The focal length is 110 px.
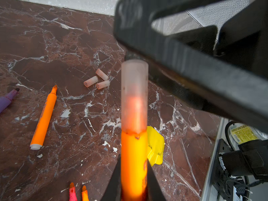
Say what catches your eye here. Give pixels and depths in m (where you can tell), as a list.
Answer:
- marble table [26, 43]: 0.271 m
- yellow toy shovel [156, 148]: 0.262 m
- pen cap [134, 90]
- orange pen [133, 148]
- pinkish-red pen [72, 193]: 0.171 m

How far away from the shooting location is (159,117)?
0.36 metres

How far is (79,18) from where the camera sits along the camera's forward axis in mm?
424

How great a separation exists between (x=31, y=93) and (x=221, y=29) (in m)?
0.31

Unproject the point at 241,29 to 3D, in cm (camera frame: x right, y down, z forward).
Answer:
(7.1, -4.3, 7.4)

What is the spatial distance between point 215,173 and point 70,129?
15.85 inches

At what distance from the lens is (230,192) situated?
0.32 m

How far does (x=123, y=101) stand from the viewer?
0.06 meters

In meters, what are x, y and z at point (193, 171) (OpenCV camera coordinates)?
(0.166, 0.183, 0.312)

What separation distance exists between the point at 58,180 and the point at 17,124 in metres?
0.11

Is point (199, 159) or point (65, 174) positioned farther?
point (199, 159)

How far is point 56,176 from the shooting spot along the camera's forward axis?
18.0 cm

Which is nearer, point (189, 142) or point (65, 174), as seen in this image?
point (65, 174)

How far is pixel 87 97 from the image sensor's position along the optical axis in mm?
275

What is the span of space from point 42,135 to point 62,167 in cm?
6.0

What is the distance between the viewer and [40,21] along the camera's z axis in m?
0.33

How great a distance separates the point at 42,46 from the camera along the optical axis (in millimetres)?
287
